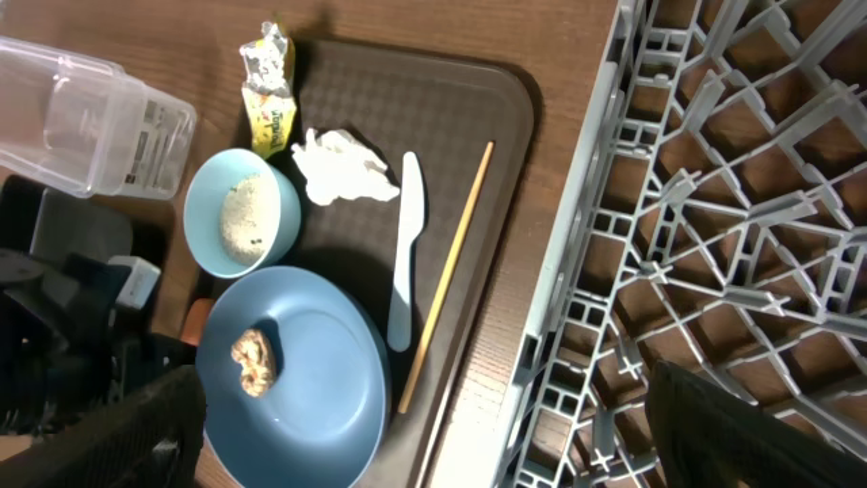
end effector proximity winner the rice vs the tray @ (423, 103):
the tray
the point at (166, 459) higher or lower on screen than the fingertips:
lower
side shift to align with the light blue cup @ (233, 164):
left by 19.0 centimeters
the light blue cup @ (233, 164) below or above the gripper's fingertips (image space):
above
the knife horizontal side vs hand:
left
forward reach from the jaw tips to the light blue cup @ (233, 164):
34.0 centimeters
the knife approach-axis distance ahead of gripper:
27.9 centimeters
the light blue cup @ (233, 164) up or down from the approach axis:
down
